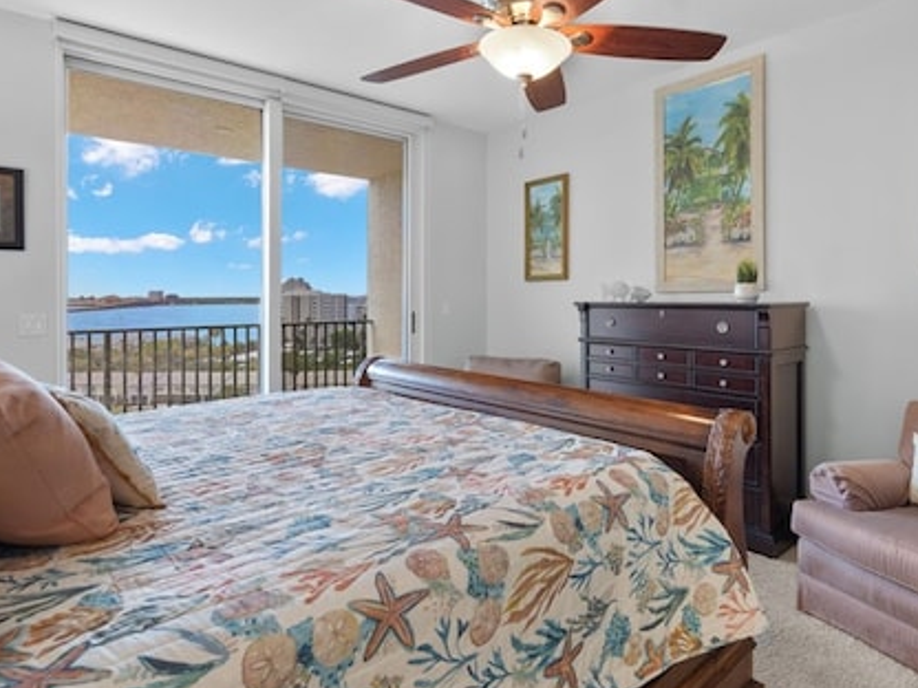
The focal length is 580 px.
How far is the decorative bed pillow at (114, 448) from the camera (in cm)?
121.5
